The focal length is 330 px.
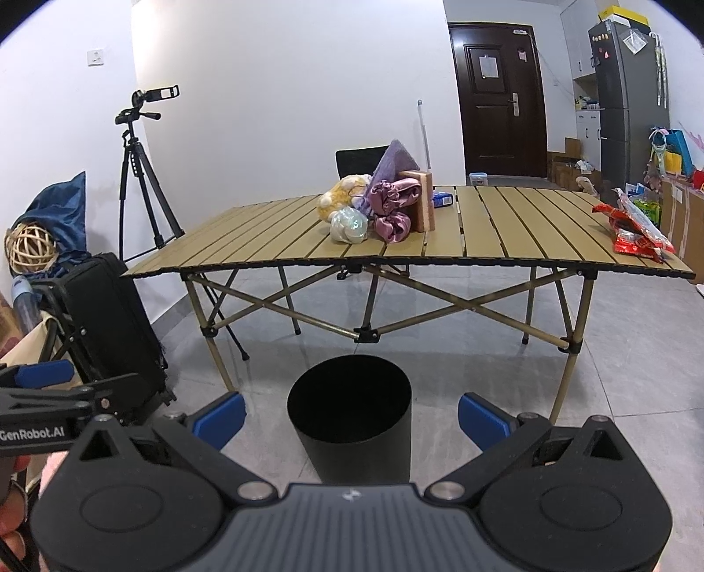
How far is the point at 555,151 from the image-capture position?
10.676 ft

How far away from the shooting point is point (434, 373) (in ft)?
3.117

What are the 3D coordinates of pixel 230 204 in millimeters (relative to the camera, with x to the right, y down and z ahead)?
(-984, -912, 2386)

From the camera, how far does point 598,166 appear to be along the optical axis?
8.524ft

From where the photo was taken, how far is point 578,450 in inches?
2.37

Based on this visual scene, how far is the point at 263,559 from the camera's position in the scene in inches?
1.50

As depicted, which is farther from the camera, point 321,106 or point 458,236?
point 321,106

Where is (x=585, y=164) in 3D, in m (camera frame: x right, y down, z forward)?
(2.671, -1.764, 2.749)

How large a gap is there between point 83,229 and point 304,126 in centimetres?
162.6

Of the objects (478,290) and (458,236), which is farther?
(478,290)

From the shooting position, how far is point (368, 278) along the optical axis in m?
1.562

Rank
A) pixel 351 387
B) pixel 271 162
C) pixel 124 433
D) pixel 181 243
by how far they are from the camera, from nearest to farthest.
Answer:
pixel 124 433, pixel 351 387, pixel 181 243, pixel 271 162

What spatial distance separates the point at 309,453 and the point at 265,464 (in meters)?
0.296

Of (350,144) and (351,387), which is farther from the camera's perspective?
(350,144)

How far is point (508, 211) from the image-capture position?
594 mm

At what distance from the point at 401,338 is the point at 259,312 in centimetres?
67.0

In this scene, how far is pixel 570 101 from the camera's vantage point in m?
2.803

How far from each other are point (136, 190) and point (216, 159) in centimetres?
128.3

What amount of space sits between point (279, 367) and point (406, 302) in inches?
22.63

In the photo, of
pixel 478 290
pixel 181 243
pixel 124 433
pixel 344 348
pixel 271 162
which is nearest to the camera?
pixel 124 433

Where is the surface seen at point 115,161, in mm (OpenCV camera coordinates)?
(-1031, -681, 1018)

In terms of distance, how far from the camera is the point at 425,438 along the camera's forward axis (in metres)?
0.758

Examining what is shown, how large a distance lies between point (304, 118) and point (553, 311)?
6.229ft
